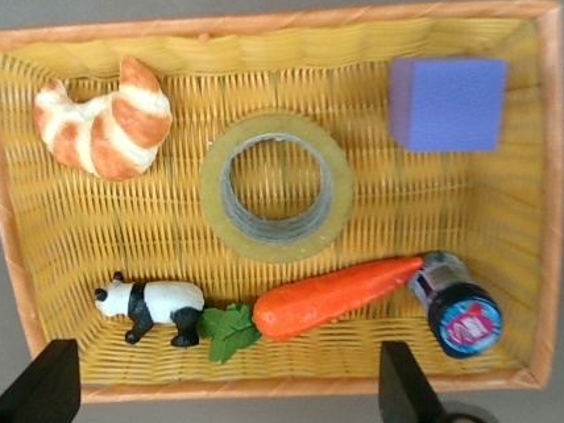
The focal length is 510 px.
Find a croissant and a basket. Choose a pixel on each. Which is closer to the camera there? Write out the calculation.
Croissant: pixel (108, 136), depth ≈ 36.0 cm
Basket: pixel (489, 206), depth ≈ 40.2 cm
Comparison: 36.0 < 40.2
Closer: croissant
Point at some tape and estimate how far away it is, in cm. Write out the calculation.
Location: (264, 239)
Edges: (200, 187), (352, 187)
Apparent size = 352 - 200 = 152 px
Actual size ≈ 10.9 cm
Depth = focal length · actual size / apparent size = 510 · 10.9 / 152 = 36.6 cm
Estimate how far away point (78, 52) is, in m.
0.36
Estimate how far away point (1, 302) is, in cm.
44.8
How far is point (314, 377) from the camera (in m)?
0.39
